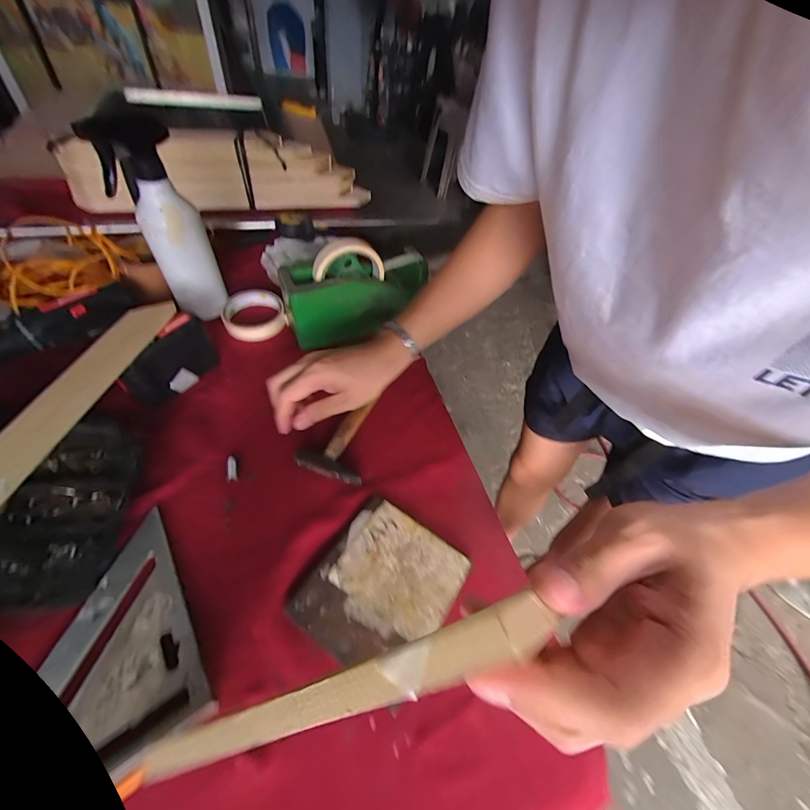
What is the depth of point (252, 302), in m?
0.506
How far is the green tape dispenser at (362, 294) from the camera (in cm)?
48.9
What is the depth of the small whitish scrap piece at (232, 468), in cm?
37.2
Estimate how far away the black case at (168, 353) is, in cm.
41.4
